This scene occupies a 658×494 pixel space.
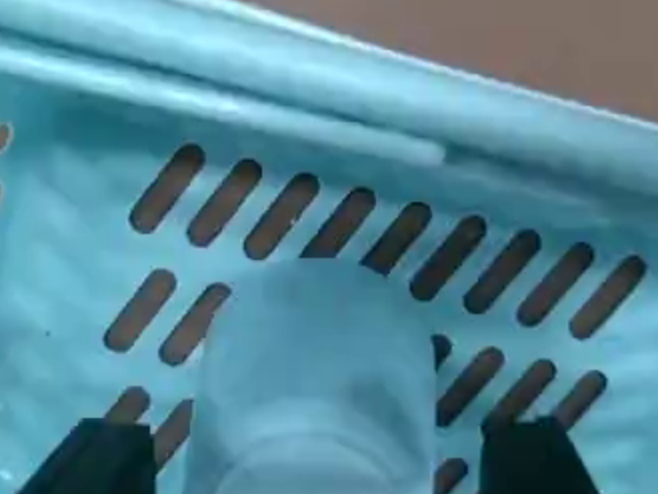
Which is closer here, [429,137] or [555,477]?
[429,137]

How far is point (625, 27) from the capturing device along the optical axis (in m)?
0.23

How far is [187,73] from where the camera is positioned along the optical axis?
88 mm

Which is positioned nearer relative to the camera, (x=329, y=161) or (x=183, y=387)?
(x=329, y=161)

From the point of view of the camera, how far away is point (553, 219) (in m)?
0.24

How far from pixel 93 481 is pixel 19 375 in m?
0.15

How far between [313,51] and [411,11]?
0.15 metres

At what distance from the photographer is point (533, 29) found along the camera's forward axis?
23.2 cm

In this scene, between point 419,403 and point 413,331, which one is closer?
point 419,403

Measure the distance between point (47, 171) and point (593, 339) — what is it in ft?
0.60

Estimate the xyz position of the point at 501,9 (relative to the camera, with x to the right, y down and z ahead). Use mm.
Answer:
(53, -73, 231)

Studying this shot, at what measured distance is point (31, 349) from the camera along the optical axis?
0.26 meters

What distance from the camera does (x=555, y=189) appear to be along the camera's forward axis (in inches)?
3.79

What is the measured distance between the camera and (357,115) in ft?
0.29

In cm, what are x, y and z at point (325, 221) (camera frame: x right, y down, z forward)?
(-0.1, -0.8, 24.6)

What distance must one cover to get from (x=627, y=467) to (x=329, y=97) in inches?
8.93

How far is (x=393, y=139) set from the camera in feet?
0.30

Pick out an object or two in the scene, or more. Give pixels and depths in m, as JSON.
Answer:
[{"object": "small pale-blue plastic cup", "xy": [311, 447], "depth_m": 0.170}]
